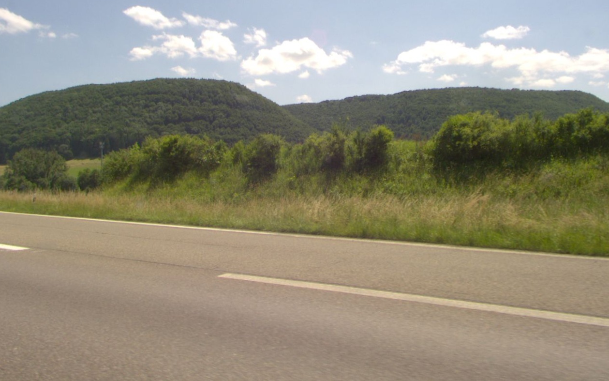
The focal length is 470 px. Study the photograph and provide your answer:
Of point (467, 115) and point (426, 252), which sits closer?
point (426, 252)

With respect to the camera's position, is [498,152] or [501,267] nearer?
[501,267]

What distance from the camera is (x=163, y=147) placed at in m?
38.4

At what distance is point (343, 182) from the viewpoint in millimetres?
29507

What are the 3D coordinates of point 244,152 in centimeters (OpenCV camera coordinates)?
(-455, -276, 3543)

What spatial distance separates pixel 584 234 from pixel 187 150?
32016mm

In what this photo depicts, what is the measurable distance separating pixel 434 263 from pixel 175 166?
3377 centimetres

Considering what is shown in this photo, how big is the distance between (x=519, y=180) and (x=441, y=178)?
3920mm

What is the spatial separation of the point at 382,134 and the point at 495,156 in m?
6.59

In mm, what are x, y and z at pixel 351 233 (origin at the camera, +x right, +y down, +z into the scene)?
(1294, 1146, 13313)

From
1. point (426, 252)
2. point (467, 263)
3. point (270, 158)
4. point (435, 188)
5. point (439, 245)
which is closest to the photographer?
point (467, 263)

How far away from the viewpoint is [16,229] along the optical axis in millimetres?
14636

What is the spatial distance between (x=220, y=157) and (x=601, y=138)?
84.1 ft

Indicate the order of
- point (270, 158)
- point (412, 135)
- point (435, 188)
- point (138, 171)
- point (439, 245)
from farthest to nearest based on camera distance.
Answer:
point (138, 171), point (270, 158), point (412, 135), point (435, 188), point (439, 245)

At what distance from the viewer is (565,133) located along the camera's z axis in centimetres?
2568

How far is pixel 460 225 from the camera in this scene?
487 inches

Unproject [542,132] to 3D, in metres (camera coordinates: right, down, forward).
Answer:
(12.90, -3.01, 26.27)

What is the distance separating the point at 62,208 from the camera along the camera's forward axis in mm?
22923

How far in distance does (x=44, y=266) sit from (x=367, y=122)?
24.6 meters

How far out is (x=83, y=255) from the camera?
945cm

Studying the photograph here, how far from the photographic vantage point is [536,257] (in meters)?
9.67

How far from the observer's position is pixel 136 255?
9442 mm

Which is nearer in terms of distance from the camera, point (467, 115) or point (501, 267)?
point (501, 267)
